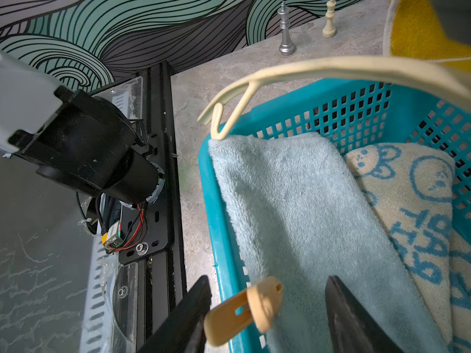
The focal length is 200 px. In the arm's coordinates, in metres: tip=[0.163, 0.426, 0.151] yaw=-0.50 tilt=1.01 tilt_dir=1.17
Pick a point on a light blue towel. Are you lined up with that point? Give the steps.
Light blue towel: at (298, 214)
Going straight down, the gripper lands at: (287, 295)
Offset right in the image: about 0.019 m
Offset up in the image: about 0.056 m
Image right, in the arm's axes = (cos(yaw), sin(yaw)) = (cos(-0.50), sin(-0.50)) = (0.878, -0.479)
Image up, in the arm's axes = (-sin(yaw), cos(yaw)) = (0.479, 0.878)
Move = offset right * image right + offset up * image up = 0.019 * (0.878, -0.479) + 0.056 * (0.479, 0.878) = (0.044, 0.040) m
New position = tip + move = (0.163, 0.426) + (0.044, 0.040) = (0.207, 0.466) m
Distance to move = sqrt(0.044^2 + 0.040^2) = 0.059 m
Lined up (within 0.02 m)? 0.059 >= 0.02, so no
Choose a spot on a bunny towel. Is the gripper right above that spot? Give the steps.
Bunny towel: at (420, 199)
Going straight down, the gripper lands at: (287, 295)
Offset right in the image: about 0.130 m
Offset up in the image: about 0.071 m
Image right, in the arm's axes = (cos(yaw), sin(yaw)) = (cos(-0.50), sin(-0.50)) = (0.878, -0.479)
Image up, in the arm's axes = (-sin(yaw), cos(yaw)) = (0.479, 0.878)
Move = offset right * image right + offset up * image up = 0.130 * (0.878, -0.479) + 0.071 * (0.479, 0.878) = (0.148, 0.000) m
New position = tip + move = (0.163, 0.426) + (0.148, 0.000) = (0.311, 0.426) m
Distance to move = sqrt(0.148^2 + 0.000^2) = 0.148 m
Lined up (within 0.02 m)? 0.148 >= 0.02, so no
